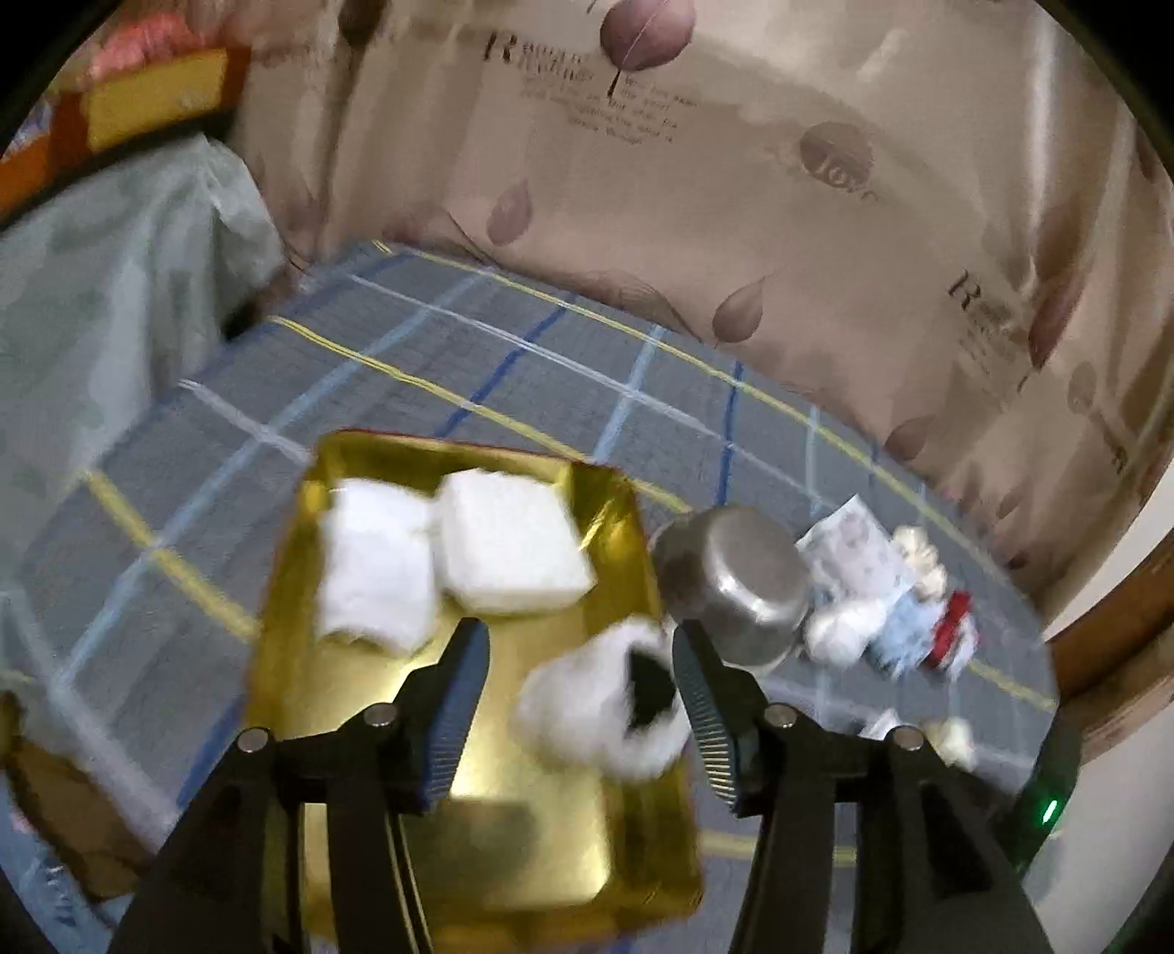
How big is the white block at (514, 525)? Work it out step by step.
Actual size: about 7.4 cm
Edges: (512, 475), (519, 612)
Apparent size = sqrt((519 - 512)^2 + (612 - 475)^2) = 137 px
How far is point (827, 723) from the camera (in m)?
0.245
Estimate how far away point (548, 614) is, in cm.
24.0
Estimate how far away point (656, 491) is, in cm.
33.0
